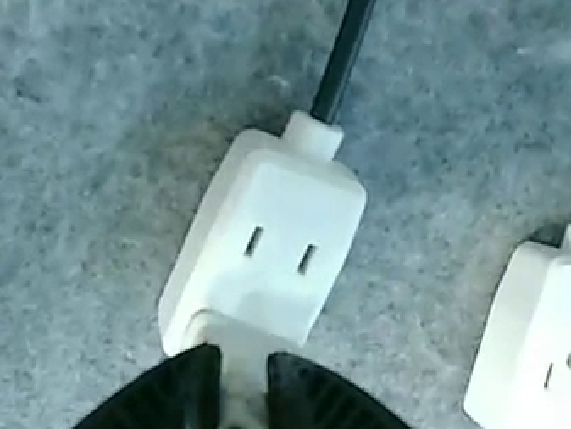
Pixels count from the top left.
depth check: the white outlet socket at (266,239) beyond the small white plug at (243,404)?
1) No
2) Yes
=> 2
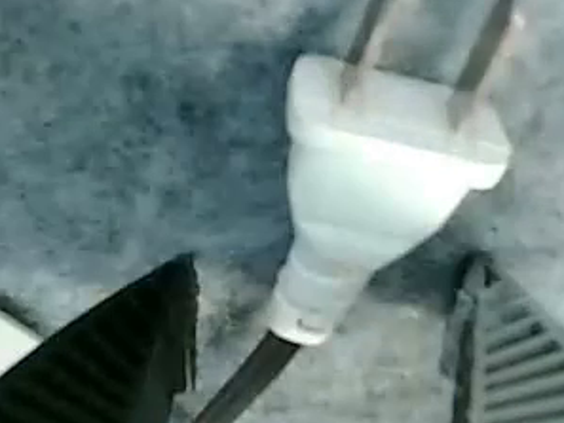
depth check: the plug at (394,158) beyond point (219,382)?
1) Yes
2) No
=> 2
